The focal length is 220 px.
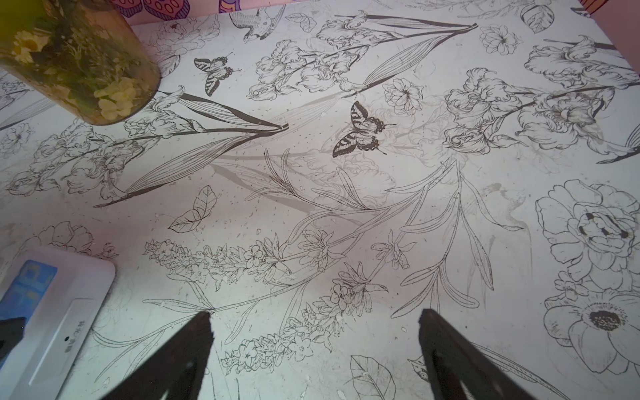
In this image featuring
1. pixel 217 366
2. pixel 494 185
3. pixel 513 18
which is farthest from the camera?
pixel 513 18

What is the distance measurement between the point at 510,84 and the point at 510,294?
26.1 cm

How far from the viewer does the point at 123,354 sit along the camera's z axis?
225 mm

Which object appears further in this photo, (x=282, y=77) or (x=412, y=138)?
(x=282, y=77)

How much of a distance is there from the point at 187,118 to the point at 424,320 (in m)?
0.377

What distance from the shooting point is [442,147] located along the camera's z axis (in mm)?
279

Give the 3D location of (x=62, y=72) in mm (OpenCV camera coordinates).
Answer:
(-314, -144, 280)

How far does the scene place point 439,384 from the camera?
82 mm

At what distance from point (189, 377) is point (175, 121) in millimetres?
348

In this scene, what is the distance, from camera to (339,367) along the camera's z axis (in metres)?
0.203

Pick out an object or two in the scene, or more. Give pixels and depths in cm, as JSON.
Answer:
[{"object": "alarm", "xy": [52, 312], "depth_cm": 20.5}]

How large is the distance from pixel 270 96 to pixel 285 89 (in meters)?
0.026

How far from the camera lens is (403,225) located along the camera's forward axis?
0.809 feet

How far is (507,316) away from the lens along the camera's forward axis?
0.205m

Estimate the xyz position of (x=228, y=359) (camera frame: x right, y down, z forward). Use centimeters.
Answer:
(-8.1, 14.5, 21.4)

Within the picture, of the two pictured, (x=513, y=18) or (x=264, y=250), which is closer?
(x=264, y=250)

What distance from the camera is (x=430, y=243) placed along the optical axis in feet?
0.775

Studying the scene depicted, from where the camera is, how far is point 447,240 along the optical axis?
236 millimetres
